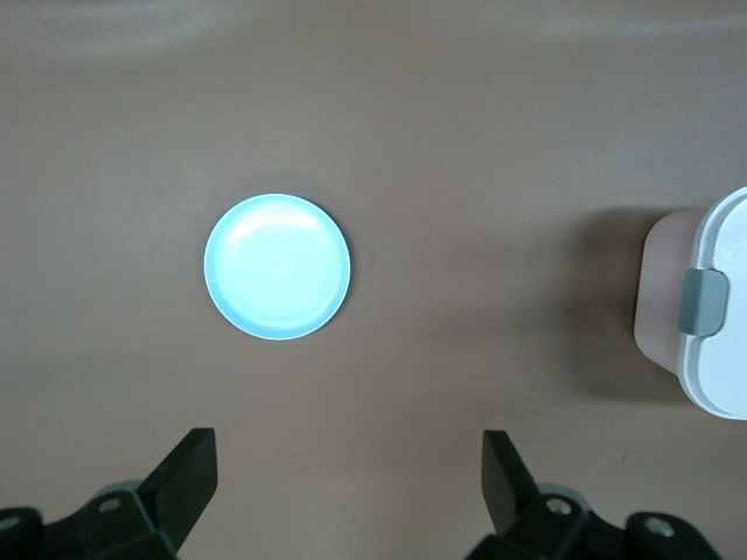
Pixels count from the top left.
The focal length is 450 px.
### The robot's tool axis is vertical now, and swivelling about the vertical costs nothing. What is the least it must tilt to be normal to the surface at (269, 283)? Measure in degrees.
Around 1 degree

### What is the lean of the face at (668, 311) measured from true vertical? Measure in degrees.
Around 13 degrees

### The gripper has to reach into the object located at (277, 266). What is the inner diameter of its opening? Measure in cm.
Around 17 centimetres

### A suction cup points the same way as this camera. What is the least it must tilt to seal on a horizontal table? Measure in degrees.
Around 7 degrees

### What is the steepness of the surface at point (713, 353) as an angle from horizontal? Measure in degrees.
Around 0 degrees

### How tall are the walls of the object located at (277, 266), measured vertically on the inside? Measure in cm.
Around 1 centimetre

